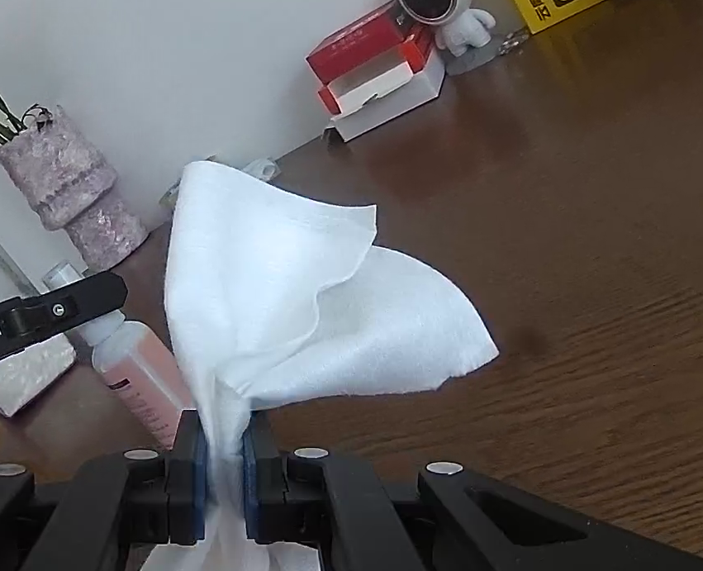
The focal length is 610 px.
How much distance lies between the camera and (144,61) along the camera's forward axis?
710 mm

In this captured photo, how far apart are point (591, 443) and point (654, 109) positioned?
0.728 feet

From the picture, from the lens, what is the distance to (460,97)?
1.726 ft

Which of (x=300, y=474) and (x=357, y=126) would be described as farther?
(x=357, y=126)

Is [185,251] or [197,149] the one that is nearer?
[185,251]

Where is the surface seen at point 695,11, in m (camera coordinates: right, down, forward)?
(0.269, -0.195, 0.374)

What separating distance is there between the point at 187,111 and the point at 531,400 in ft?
2.14

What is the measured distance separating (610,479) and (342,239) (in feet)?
0.34

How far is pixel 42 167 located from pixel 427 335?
714mm

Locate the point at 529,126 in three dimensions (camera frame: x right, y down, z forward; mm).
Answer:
(122, -103, 391)

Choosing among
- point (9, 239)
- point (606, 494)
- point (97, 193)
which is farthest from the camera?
point (9, 239)

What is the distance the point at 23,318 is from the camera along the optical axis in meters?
0.19

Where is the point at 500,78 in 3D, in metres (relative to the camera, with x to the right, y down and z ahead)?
(0.135, -0.176, 0.505)

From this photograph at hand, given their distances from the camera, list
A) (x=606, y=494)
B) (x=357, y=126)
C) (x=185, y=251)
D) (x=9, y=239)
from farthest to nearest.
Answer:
1. (x=9, y=239)
2. (x=357, y=126)
3. (x=606, y=494)
4. (x=185, y=251)

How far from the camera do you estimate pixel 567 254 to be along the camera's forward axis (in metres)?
0.26

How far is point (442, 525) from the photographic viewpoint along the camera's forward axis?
0.08 meters

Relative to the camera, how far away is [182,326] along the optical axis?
0.13m

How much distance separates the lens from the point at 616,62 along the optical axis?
0.39 m

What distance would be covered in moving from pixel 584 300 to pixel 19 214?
857 mm

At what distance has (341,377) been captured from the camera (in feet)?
0.43

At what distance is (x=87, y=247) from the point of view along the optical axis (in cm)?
77.2

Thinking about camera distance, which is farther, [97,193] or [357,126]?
[97,193]

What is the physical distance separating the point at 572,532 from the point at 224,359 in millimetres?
79
